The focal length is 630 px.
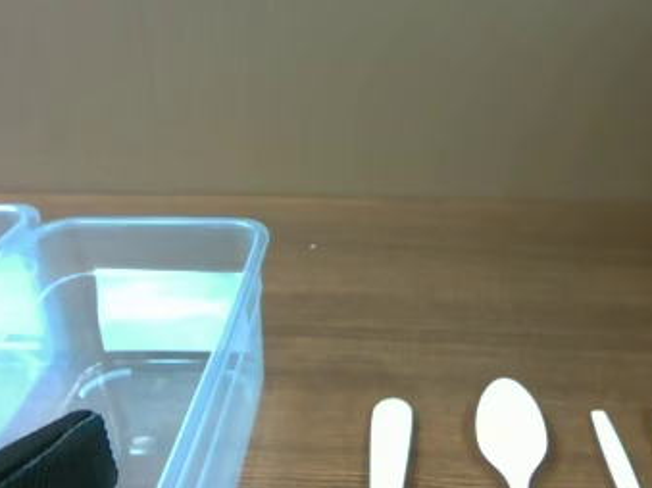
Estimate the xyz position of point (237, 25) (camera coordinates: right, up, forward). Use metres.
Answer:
(-0.077, 0.194, 0.560)

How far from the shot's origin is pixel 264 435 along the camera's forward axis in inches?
13.87

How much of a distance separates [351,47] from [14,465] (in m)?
0.520

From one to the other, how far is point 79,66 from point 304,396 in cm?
39.6

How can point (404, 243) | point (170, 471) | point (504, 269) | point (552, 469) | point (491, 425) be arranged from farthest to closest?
point (404, 243), point (504, 269), point (491, 425), point (552, 469), point (170, 471)

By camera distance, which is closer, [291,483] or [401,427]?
[291,483]

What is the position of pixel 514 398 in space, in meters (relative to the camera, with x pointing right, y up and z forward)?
(0.111, -0.091, 0.359)

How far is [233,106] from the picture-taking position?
0.598 m

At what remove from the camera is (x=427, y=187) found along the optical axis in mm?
617

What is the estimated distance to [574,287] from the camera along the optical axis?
1.527 ft

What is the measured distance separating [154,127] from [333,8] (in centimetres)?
20.8

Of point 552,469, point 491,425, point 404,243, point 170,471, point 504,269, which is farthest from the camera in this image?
point 404,243

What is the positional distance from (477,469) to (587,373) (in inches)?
4.29

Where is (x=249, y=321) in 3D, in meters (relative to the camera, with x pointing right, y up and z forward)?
(-0.039, -0.040, 0.335)

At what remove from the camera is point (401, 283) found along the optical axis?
0.484 m

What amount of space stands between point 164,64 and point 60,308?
28.6 centimetres

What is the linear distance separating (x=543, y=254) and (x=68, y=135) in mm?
461

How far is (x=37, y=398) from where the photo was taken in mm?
387

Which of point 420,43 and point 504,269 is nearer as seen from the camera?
point 504,269

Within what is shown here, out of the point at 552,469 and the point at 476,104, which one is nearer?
the point at 552,469

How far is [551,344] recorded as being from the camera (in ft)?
1.328

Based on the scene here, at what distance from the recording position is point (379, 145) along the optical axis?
600 mm

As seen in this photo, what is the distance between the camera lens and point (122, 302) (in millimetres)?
390
